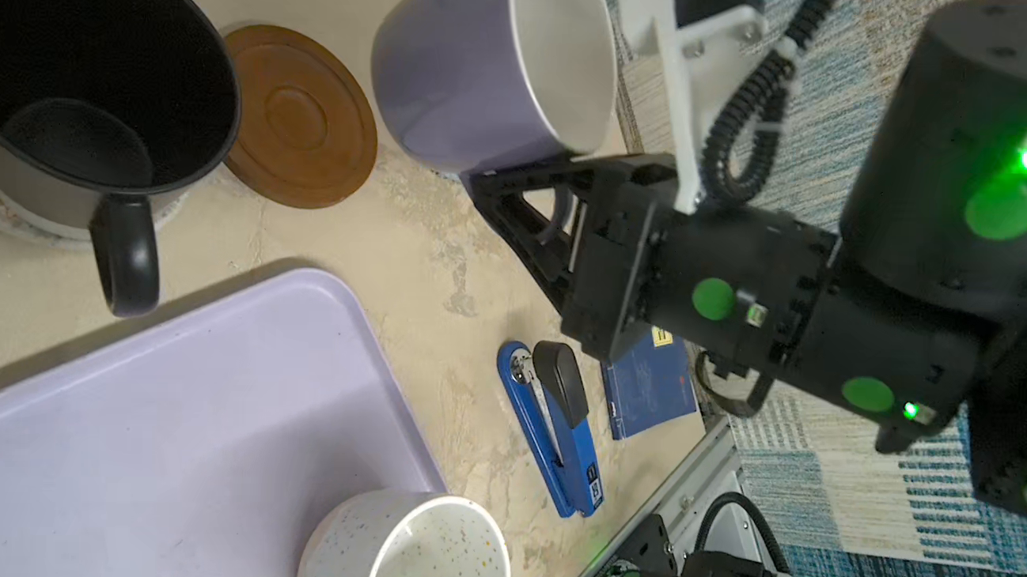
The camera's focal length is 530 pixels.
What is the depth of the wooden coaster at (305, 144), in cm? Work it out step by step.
Real size: about 10.9 cm
Opposite edges: (300, 34), (301, 207)
Size in pixels = sqrt((301 - 300)^2 + (207 - 34)^2) = 173 px
Distance = focal length * real size / size in pixels = 530 * 10.9 / 173 = 33.4 cm
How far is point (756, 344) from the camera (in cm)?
19.1
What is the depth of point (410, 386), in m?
0.374
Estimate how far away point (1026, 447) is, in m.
0.156
